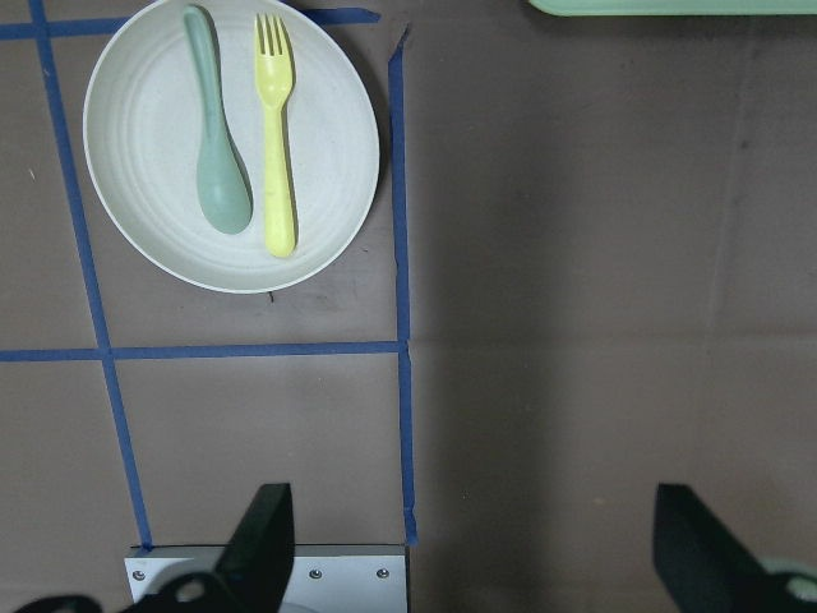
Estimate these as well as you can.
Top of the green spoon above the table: 0.015 m
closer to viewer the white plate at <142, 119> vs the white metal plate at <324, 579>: the white plate
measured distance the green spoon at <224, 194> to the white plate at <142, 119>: 0.076 m
